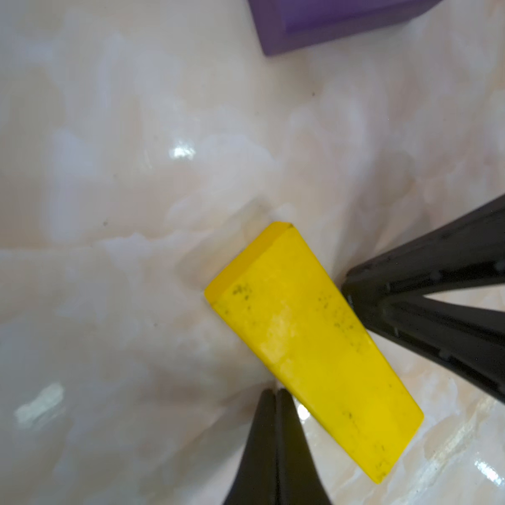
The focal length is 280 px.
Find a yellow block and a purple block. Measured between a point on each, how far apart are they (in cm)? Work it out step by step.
Yellow block: at (274, 295), depth ≈ 7.5 cm
Purple block: at (293, 23), depth ≈ 7.0 cm
Gap in the image plane ≈ 6.4 cm
Depth gap = 7.5 - 7.0 = 0.5 cm
Total distance = sqrt(gap in the image plane^2 + depth gap^2) = sqrt(6.4^2 + 0.5^2) = 6.4 cm
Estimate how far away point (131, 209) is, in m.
0.074
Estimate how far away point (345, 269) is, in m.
0.103
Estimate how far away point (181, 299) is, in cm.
8.2
